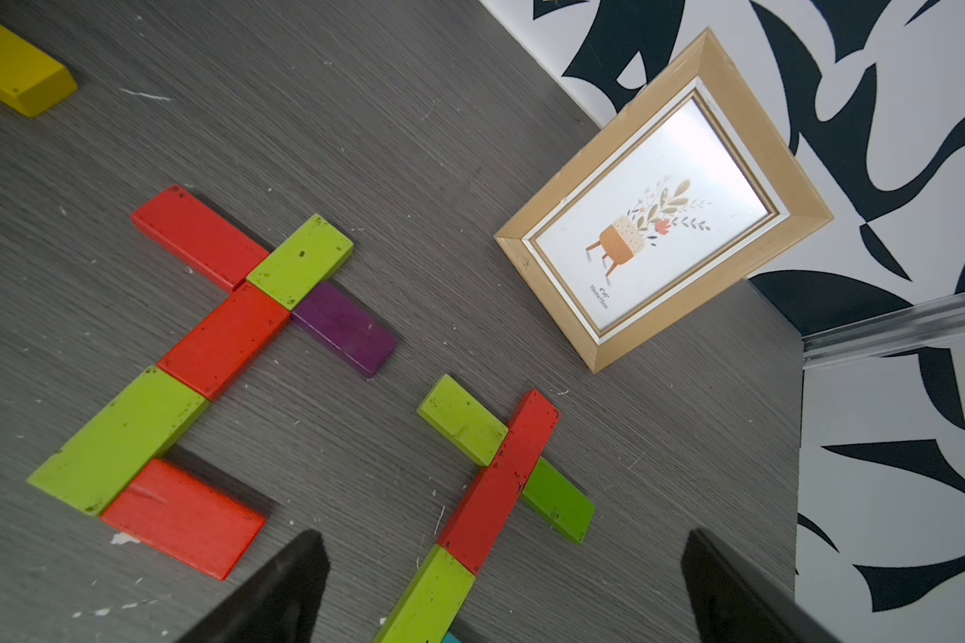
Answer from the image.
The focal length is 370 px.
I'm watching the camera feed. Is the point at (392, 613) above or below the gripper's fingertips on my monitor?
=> In the image, the point at (392, 613) is below the gripper's fingertips.
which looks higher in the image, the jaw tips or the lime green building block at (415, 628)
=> The jaw tips are higher in the image.
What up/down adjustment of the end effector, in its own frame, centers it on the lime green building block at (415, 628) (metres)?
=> It's 0.140 metres down.
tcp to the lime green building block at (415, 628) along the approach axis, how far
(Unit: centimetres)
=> Something like 5.4 centimetres.
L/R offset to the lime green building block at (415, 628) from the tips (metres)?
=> I'd say 0.054 metres left.
